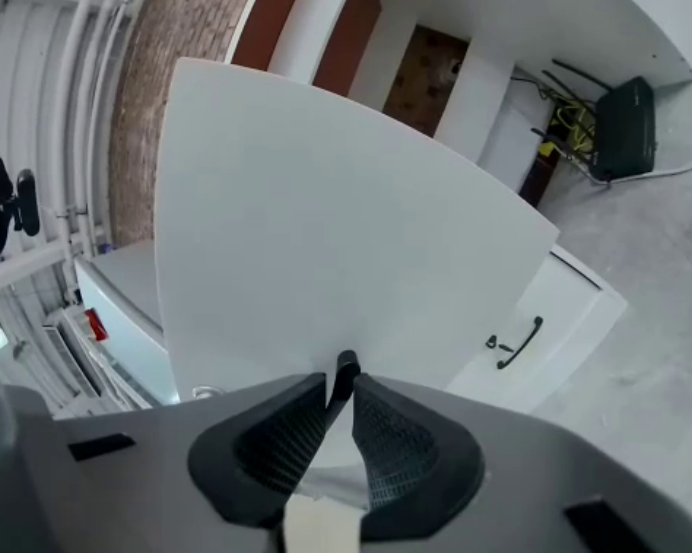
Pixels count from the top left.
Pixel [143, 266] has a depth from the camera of 70.2cm.
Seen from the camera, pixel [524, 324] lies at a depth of 32.4cm.
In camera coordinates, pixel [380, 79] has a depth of 51.5cm.
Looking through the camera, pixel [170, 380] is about 55.4cm away.
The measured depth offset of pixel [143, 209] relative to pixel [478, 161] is 47.8cm.
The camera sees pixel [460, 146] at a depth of 54.2cm.
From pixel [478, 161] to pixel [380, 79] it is 39.9cm.
